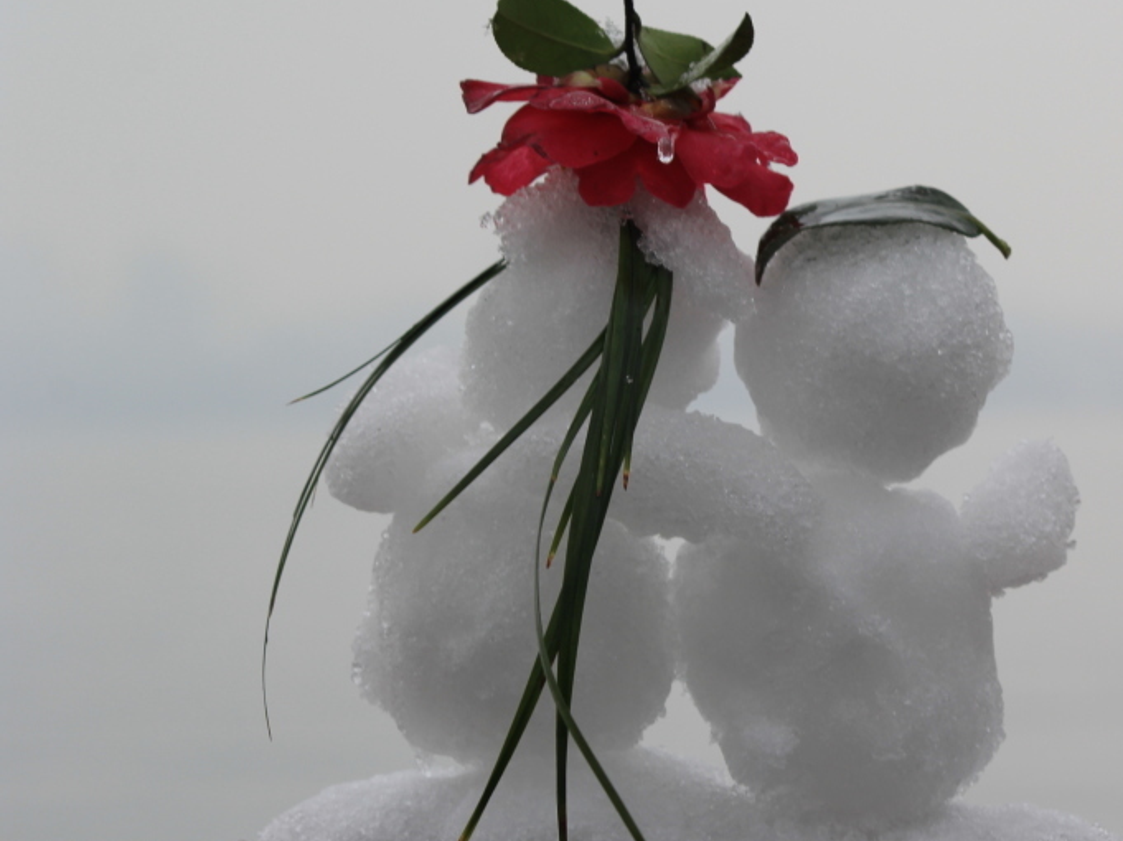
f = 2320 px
**Question:** Distance from the red flower seen at (x=632, y=142) to the green leaf on snow head seen at (x=874, y=215)?
**Answer:** around 6.7 cm

**Question:** What does the long green grass blade seen at (x=333, y=441) measure lengthwise?
**Answer:** around 13.7 cm

**Question:** How far off is the long green grass blade seen at (x=333, y=441) from whoever took this picture?
**Answer:** around 60.3 cm

**Question:** I'm about to grab the snow figure arm seen at (x=711, y=482). How wide is it?
**Answer:** around 3.1 cm

**Question:** Am I right that the snow sculpture seen at (x=846, y=548) is wider than 7 cm?
**Answer:** yes

**Question:** Give me the depth of the dark stem above flower seen at (x=630, y=23).
**Answer:** around 59.9 cm

**Question:** Let me know the depth of the red flower seen at (x=632, y=142).
**Answer:** around 58.6 cm

